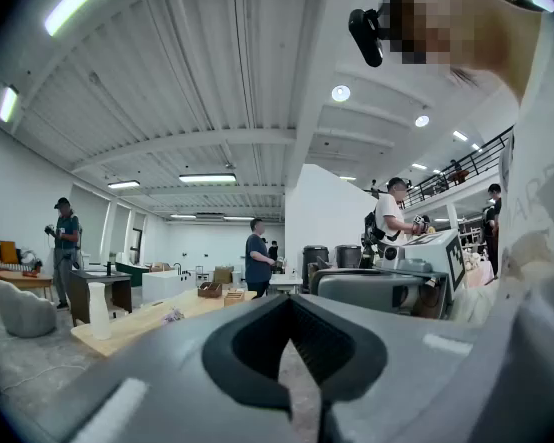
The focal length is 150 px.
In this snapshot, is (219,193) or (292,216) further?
(219,193)

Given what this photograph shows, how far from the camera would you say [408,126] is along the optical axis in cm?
413.5

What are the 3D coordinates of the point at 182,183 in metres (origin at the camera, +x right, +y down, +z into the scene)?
(-2.482, -0.984, 3.575)

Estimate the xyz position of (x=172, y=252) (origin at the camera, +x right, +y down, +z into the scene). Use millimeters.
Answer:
(-3863, 1145, 4970)

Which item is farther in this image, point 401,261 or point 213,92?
point 213,92

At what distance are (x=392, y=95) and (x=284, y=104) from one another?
462.8 cm

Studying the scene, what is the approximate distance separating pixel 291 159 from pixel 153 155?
2.635 m

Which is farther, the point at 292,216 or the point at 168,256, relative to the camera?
the point at 168,256

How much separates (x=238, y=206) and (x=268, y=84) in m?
4.067

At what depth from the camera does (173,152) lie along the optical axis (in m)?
2.352

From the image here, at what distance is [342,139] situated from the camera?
554.6cm

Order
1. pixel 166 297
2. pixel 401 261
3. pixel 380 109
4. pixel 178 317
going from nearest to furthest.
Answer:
pixel 401 261 < pixel 178 317 < pixel 166 297 < pixel 380 109

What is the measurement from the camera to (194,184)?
3702 millimetres

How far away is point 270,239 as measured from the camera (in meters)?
5.501

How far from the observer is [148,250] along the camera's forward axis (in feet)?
15.081

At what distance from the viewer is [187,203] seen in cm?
478.1

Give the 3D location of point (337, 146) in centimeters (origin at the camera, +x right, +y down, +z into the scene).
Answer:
(264.8, -333.7, 596.1)

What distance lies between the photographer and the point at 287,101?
151.0 cm

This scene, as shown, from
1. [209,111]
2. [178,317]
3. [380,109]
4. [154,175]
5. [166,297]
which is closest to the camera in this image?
[178,317]

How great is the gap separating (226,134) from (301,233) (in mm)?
2601

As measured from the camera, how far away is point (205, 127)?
1.885 meters

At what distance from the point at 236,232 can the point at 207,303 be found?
174.21 inches

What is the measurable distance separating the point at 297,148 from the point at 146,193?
4462 millimetres
